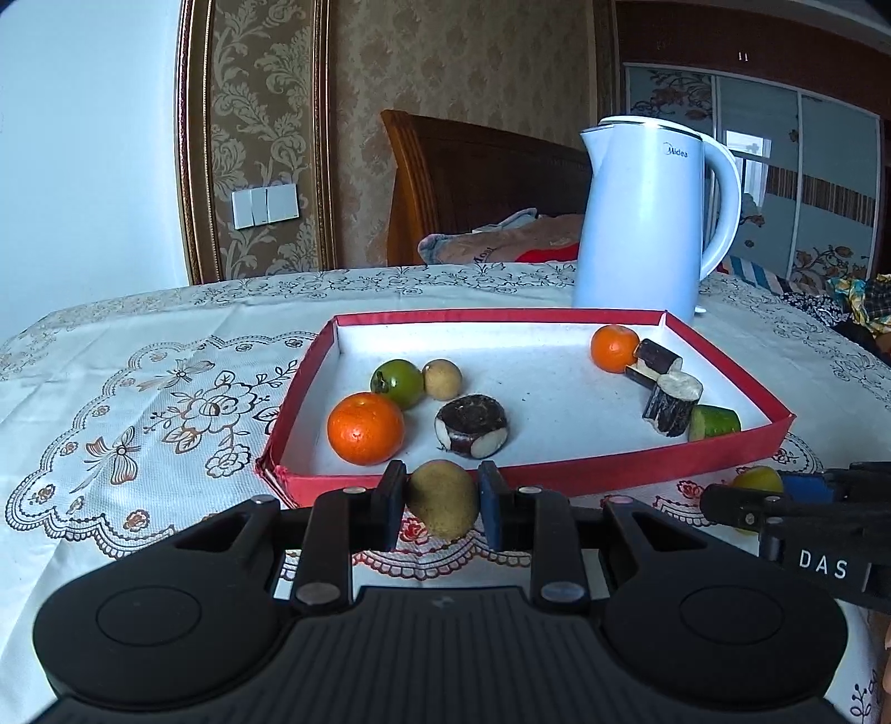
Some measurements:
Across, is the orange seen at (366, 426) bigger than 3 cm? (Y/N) Y
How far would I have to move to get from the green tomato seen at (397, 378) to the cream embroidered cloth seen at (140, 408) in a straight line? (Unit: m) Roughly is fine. 0.22
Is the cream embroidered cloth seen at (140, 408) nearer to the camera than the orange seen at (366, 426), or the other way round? orange
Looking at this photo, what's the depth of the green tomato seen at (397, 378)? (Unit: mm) 268
